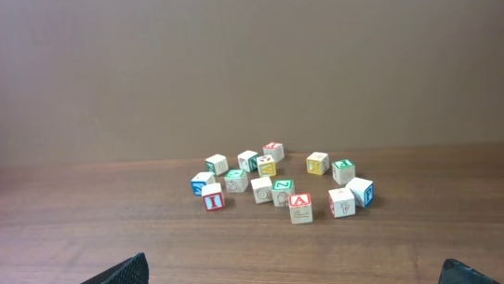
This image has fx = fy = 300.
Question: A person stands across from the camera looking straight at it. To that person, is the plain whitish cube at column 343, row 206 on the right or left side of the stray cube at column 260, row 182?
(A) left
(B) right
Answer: A

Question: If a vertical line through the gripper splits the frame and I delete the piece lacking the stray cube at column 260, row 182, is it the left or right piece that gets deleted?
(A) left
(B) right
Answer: B

